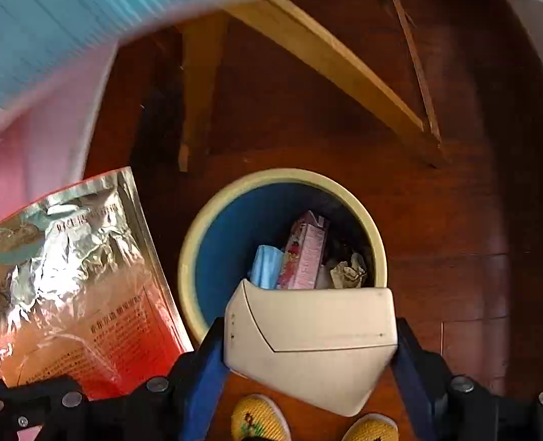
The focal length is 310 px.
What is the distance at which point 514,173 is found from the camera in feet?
1.613

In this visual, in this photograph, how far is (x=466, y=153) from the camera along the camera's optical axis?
53.2cm

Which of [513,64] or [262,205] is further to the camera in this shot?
[513,64]

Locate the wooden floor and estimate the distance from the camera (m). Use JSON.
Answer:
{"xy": [472, 204], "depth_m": 0.510}

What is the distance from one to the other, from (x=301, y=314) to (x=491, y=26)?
938 millimetres

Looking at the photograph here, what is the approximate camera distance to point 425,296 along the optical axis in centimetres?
50.1

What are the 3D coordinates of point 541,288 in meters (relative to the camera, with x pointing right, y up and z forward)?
(0.519, -0.126, 0.427)

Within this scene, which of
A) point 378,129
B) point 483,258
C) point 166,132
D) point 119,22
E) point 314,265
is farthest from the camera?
point 166,132

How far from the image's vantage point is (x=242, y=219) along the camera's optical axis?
0.423m

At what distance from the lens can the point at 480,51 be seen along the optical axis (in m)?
0.567

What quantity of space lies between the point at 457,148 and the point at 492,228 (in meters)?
0.178

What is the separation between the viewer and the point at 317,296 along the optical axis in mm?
111

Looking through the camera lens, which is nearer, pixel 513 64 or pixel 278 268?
pixel 278 268

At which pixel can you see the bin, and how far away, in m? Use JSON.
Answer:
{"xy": [191, 249], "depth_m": 0.359}

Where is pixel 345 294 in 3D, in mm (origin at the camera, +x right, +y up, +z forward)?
(27, -27, 110)

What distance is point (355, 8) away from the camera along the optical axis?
2.278ft

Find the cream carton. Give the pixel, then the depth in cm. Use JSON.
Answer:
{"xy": [315, 343], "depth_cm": 10.1}

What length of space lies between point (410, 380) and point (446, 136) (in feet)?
1.993

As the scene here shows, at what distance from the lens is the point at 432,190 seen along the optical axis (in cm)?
53.9

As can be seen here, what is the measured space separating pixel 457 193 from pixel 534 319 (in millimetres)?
303
